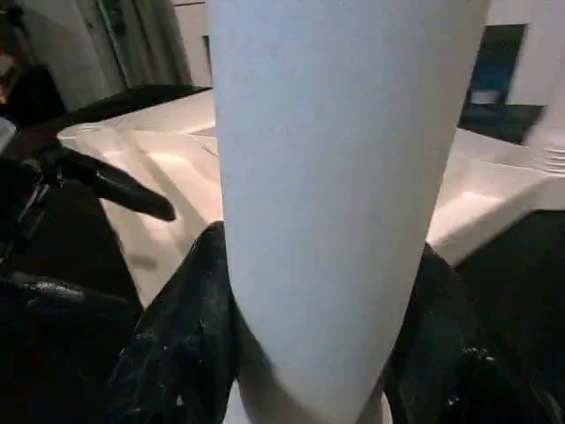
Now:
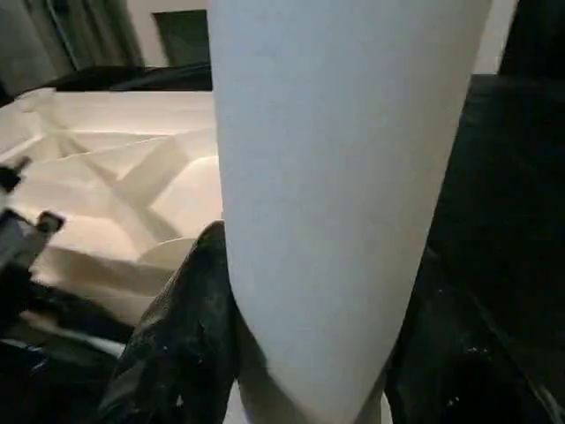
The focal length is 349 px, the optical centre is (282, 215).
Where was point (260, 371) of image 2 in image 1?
on the gripper
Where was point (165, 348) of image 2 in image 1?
on the gripper
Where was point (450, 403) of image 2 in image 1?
on the gripper
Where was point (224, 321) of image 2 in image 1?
on the gripper
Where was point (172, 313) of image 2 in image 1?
on the gripper
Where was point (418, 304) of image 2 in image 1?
on the gripper
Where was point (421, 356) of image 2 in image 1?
on the gripper
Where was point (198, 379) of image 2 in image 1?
on the gripper
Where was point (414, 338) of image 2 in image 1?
on the gripper
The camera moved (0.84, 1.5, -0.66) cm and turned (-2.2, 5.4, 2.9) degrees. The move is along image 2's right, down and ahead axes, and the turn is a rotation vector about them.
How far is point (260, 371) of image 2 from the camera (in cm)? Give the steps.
Match in image 1: it moves with the camera, so can't triangulate
Depth by eye ≈ 7.4 cm
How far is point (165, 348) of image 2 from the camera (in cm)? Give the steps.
Match in image 1: it moves with the camera, so can't triangulate
Depth by eye ≈ 5.5 cm
